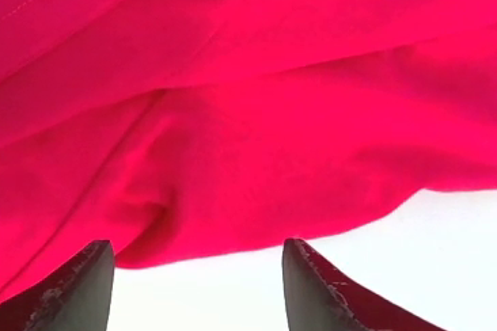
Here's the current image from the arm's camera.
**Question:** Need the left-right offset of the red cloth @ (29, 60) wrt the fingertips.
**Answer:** 60 millimetres to the left

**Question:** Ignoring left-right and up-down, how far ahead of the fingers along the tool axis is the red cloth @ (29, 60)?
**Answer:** 63 millimetres

